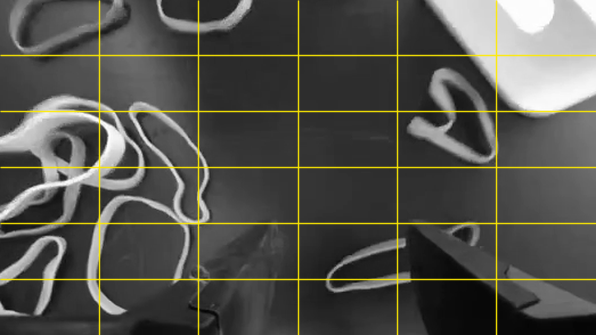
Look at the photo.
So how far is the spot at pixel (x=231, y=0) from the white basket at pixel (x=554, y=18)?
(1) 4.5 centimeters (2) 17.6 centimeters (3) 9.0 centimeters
2
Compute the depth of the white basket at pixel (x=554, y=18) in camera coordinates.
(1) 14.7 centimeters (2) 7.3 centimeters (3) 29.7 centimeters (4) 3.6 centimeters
1
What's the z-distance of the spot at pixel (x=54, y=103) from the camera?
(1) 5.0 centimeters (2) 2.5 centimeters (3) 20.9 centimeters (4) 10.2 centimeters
3
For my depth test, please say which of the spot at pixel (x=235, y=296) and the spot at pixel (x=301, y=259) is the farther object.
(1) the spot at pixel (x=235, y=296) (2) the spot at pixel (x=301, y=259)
2
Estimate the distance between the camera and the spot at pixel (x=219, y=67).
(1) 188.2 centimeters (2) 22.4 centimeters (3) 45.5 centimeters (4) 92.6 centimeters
2
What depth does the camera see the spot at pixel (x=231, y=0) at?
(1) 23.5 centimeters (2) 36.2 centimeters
1
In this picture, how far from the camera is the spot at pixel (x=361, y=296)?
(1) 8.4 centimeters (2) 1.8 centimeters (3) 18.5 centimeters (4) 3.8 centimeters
3
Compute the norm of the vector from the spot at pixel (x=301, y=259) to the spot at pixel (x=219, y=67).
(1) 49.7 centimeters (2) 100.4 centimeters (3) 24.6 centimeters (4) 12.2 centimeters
4
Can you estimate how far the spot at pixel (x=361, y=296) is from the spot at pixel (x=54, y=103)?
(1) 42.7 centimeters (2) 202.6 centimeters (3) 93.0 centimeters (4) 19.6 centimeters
4
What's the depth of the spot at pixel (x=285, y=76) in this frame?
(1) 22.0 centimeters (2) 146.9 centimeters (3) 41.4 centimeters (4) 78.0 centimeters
1
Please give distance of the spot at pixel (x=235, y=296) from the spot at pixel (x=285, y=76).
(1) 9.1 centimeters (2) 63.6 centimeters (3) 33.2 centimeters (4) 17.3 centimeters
4
